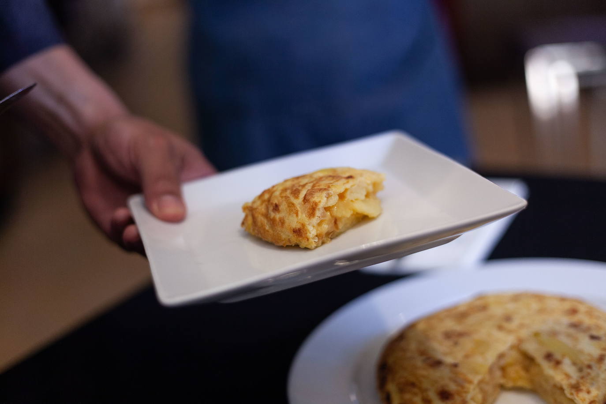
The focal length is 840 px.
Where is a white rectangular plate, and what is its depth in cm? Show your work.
Position in the image: (271, 267)
Endpoints: (150, 256), (519, 198)
Size in the image = sqrt((519 - 150)**2 + (256 - 198)**2) = 374 px
Real size ~ 23.0 cm
Distance from the camera = focal length * real size / size in the image = 840 * 23.0 / 374 = 51.7 cm
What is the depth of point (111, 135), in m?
0.668
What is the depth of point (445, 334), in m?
0.546
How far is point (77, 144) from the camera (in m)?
0.711
